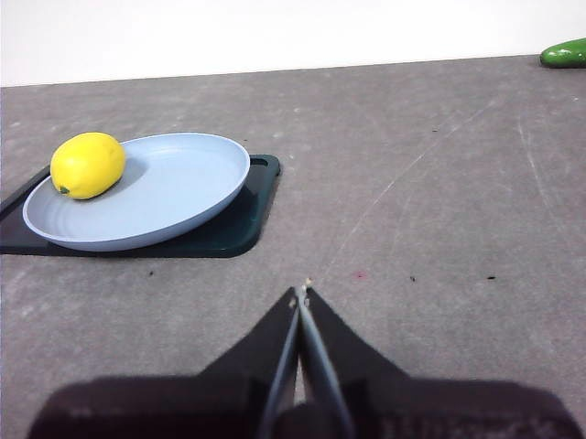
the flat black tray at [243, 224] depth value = 13.9in
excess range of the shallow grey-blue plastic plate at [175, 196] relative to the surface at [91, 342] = 4.8in
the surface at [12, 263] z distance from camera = 13.6in
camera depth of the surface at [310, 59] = 28.7in
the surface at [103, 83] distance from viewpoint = 30.0in
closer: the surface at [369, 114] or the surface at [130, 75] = The surface at [369, 114]
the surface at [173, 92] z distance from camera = 27.0in
